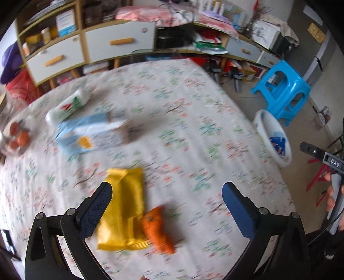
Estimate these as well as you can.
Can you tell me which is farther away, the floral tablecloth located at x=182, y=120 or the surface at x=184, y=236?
floral tablecloth located at x=182, y=120
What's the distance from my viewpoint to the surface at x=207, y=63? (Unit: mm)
844
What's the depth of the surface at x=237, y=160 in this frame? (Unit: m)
0.229
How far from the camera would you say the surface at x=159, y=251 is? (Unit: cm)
14.4
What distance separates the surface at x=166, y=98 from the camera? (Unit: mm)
277
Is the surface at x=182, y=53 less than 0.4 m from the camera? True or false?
false
